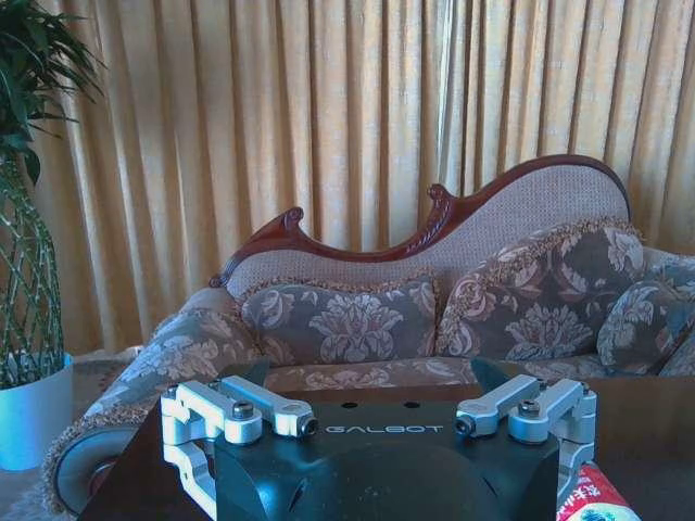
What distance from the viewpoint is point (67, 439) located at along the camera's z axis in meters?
0.834

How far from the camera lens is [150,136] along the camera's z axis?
2047 millimetres

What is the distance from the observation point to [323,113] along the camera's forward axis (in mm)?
2071

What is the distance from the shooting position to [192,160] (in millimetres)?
2100

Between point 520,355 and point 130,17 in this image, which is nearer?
point 520,355

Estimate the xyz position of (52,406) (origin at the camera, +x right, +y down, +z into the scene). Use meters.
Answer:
(-1.111, 0.526, 1.587)

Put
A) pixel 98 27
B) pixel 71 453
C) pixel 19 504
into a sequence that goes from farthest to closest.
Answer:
pixel 98 27
pixel 19 504
pixel 71 453

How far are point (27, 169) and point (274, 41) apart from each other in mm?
1164

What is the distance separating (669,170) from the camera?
7.489ft

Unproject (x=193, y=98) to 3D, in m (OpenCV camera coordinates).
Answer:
(-0.739, -0.798, 2.021)

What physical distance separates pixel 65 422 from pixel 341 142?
1.674 m

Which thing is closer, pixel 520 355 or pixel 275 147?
pixel 520 355

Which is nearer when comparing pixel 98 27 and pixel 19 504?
pixel 19 504

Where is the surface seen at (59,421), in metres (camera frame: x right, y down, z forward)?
(-1.110, 0.596, 1.620)

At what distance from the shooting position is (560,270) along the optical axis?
146.7cm

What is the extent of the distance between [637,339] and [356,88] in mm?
1570

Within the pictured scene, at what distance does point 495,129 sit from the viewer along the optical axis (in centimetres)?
218.3

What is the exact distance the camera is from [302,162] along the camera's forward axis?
212.3cm

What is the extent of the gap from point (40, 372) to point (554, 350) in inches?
73.04

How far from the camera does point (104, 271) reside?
2.160 meters

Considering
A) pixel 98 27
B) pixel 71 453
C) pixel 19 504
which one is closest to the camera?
pixel 71 453

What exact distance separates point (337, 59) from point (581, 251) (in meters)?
1.376

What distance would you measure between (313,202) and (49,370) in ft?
4.346
